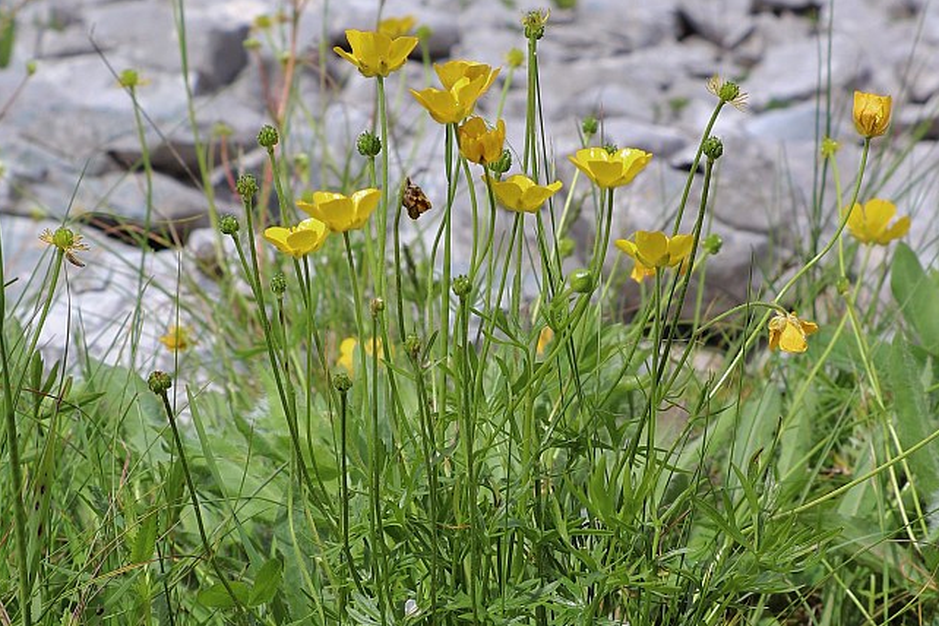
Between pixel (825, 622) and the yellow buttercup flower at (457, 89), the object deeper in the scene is pixel (825, 622).
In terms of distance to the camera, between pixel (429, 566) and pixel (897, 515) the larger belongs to pixel (897, 515).
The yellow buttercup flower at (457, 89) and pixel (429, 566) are 17.9cm apart.
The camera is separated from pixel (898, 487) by 105.3cm.
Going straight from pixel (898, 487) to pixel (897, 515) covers 1.5cm.
